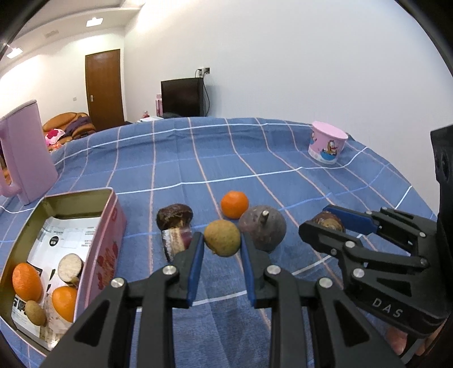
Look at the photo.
Operator: I need the width of the round tan-green fruit at (222, 235). Reply in plain English.
Robot: For the round tan-green fruit at (222, 235), the width is 0.9in.
Operator: What's farther from the viewpoint: the round tan-green fruit at (222, 235) or the pink cartoon mug? Reply in plain English.
Robot: Between the pink cartoon mug and the round tan-green fruit at (222, 235), the one that lies farther from the camera is the pink cartoon mug.
Operator: Based on this photo, what's the distance between the pink cartoon mug at (328, 139) and the round tan-green fruit at (222, 235)? Reply in plain English.
Robot: The direct distance between the pink cartoon mug at (328, 139) and the round tan-green fruit at (222, 235) works out to 14.6in.
